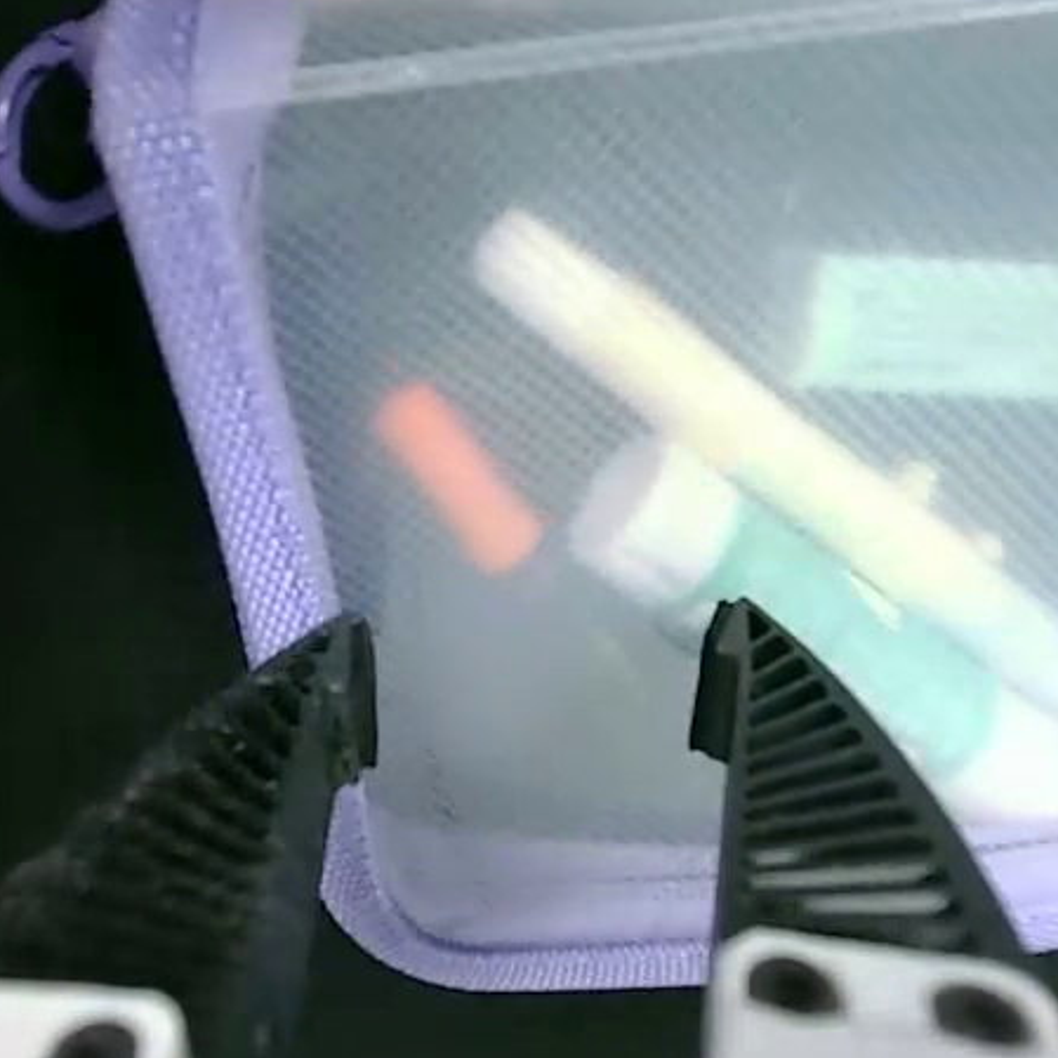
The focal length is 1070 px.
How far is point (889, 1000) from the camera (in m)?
0.07
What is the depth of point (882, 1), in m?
0.13
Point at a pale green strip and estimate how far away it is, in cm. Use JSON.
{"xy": [1016, 328], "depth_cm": 14.3}
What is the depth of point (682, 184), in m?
0.13
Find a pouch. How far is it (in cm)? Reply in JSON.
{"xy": [427, 265], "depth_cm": 13.5}
